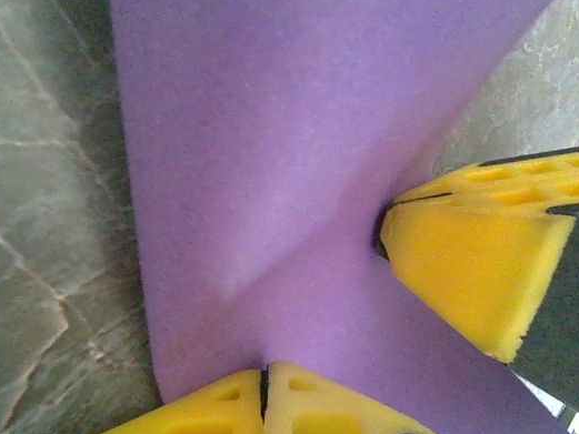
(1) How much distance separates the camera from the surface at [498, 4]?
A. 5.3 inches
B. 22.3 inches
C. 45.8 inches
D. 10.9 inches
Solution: A
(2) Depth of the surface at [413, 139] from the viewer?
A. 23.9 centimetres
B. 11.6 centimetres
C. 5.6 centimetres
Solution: B
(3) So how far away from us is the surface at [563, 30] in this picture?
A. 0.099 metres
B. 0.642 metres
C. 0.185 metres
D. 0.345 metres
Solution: C
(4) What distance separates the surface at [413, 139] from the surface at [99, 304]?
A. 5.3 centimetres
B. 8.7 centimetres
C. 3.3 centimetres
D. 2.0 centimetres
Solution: B
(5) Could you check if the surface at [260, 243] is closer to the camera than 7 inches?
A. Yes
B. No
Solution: A
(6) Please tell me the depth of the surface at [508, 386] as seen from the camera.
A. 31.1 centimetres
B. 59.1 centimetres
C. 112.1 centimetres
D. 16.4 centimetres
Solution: D
